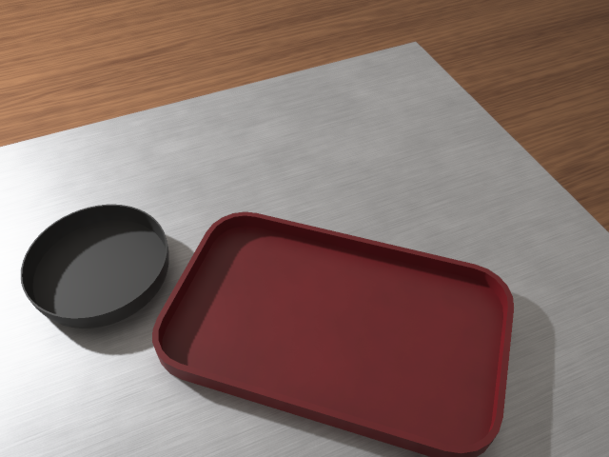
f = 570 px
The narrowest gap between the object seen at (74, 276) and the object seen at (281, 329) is 1.5 cm.
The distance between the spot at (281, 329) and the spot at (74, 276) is 16.7 cm.
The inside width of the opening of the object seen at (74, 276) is 10.5 cm.
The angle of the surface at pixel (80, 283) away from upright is 90 degrees.
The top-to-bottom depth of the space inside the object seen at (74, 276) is 1.6 cm.
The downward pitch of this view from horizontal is 49 degrees.
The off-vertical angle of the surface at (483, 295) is 90 degrees.
